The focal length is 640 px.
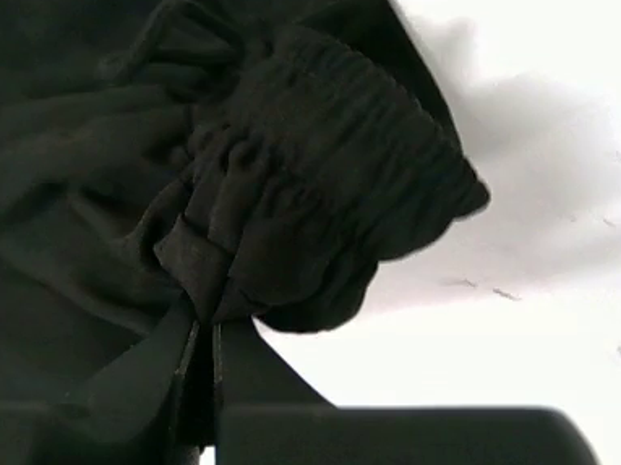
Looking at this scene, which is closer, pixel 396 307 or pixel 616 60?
pixel 616 60

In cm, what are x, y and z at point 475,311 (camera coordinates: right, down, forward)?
(7.9, 3.8, 32.0)

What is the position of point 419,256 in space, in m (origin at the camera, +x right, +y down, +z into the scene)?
(0.052, 0.012, 0.320)

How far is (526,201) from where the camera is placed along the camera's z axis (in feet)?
0.962

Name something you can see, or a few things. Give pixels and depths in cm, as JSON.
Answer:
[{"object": "gathered elastic waistband", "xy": [321, 169], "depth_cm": 13.9}]

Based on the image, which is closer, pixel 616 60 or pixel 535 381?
pixel 616 60

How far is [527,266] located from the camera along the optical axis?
30.3cm

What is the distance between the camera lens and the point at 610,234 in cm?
28.6

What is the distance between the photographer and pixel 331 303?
0.475 feet

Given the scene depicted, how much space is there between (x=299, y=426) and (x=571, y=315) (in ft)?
0.974

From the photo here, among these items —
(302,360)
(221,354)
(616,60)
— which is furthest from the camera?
(302,360)

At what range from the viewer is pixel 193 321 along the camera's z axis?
11.3 centimetres

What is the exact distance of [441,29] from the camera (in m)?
0.281

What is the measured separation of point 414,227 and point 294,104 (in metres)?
0.039

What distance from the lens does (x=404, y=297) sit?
33.0cm

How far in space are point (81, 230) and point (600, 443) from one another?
0.859 ft

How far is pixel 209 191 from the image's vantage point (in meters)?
0.138

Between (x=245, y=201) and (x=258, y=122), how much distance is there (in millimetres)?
20
